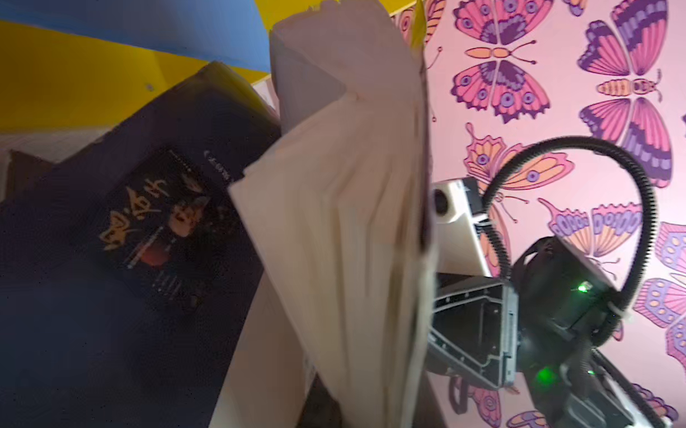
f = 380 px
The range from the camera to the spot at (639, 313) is 64.8 cm.
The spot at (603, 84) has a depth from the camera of 60.0 cm.
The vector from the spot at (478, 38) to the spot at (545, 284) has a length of 48.6 cm.
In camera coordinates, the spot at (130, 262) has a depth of 14.1 cm.
